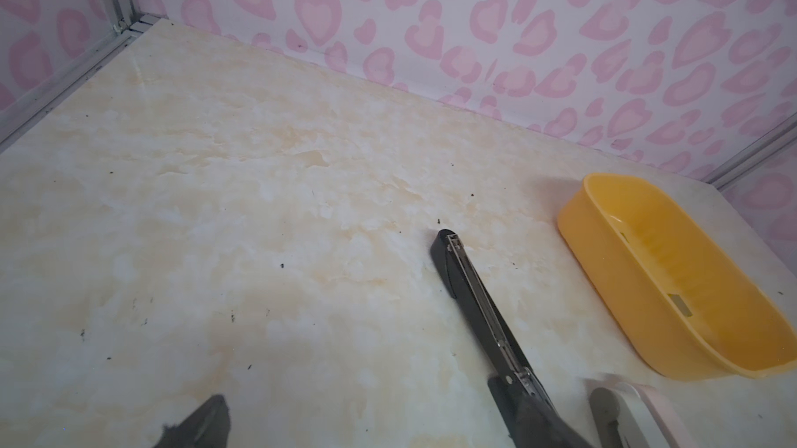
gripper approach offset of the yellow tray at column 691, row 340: 14 cm
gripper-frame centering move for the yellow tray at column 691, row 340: 30 cm to the right; 11 cm down
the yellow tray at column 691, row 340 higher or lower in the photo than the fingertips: higher
